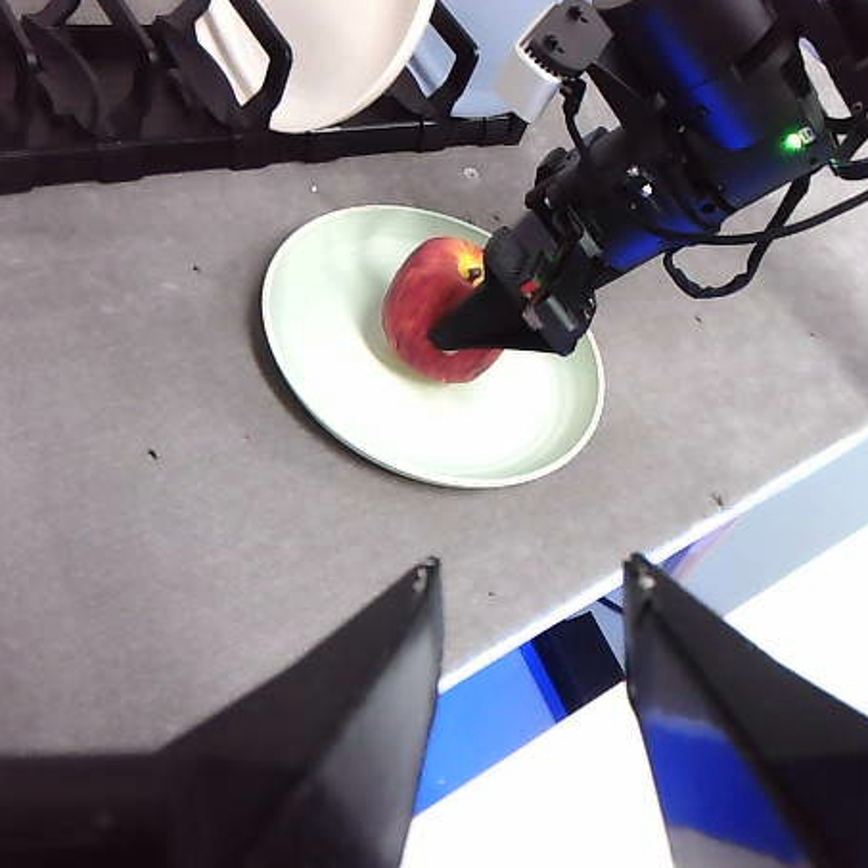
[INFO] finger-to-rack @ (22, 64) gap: 421 millimeters
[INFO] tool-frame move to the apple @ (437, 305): left by 48 millimeters; down by 32 millimeters; forward by 312 millimeters
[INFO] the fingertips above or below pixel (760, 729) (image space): above
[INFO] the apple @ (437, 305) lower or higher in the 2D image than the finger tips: higher
